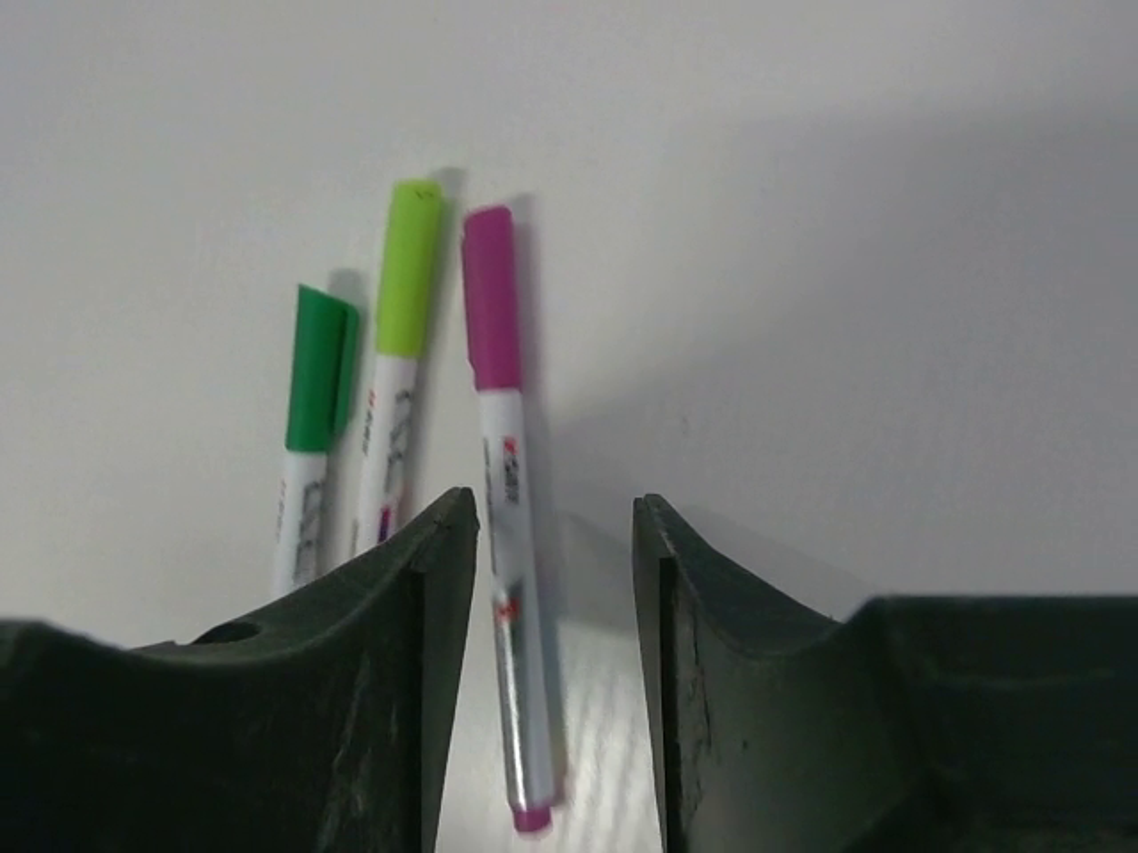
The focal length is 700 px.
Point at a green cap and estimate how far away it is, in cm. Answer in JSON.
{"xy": [322, 345], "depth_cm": 17.3}
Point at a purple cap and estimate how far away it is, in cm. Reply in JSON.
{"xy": [488, 230], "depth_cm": 15.9}
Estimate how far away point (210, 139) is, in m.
0.193
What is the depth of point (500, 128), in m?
0.167
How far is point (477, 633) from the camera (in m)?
0.167
